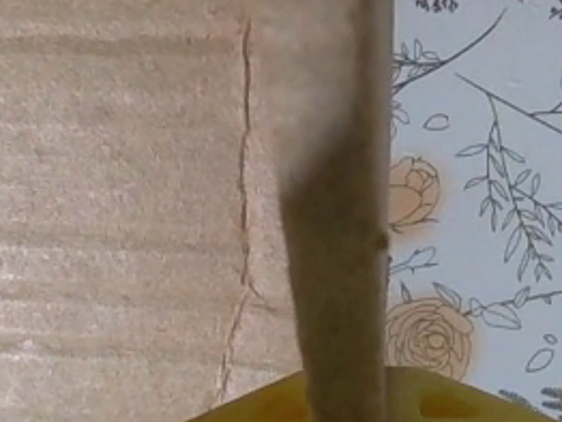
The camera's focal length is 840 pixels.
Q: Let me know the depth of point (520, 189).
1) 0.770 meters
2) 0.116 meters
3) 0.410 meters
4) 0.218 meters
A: 4
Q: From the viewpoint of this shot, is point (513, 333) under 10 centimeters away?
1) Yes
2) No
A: 2
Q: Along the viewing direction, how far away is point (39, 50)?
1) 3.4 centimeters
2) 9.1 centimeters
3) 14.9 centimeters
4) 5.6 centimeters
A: 3
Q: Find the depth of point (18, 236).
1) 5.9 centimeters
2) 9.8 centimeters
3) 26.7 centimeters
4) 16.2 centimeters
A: 4
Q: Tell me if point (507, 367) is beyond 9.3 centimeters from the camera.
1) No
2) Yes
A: 2
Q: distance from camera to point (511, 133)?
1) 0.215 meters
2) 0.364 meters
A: 1
